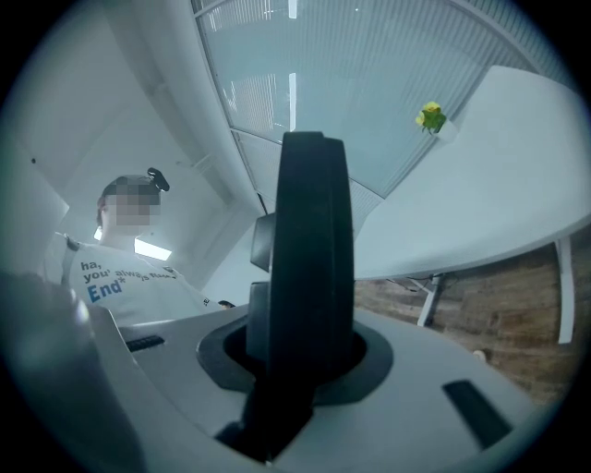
From the lens, the point at [305, 218] is about 2.1 in away.
From the lens, the point at [291, 193] is about 2.2 in away.
From the lens, the point at [285, 345] is about 1.7 in away.
From the lens, the point at [307, 339] is about 1.7 in away.
From the lens, the point at [296, 231] is about 2.1 in away.
From the lens, the point at [295, 208] is about 2.2 in away.
Between the point at [285, 345] and the point at [296, 231], the distance is 1.7 in.
